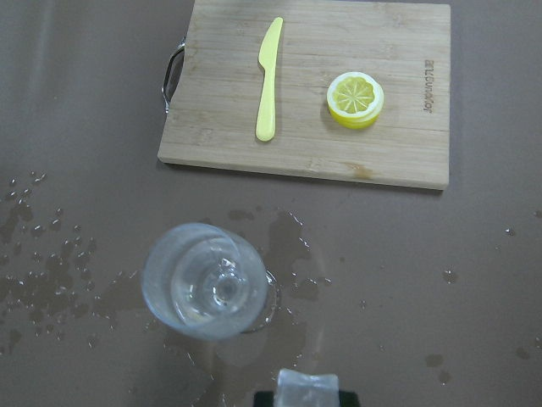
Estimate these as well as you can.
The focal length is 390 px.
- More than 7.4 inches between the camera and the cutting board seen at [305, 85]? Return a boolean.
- true
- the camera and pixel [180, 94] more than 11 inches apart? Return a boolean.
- true
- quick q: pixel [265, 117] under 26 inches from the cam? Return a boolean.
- true
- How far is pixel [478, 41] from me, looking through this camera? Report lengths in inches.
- It's 18.9 inches away.
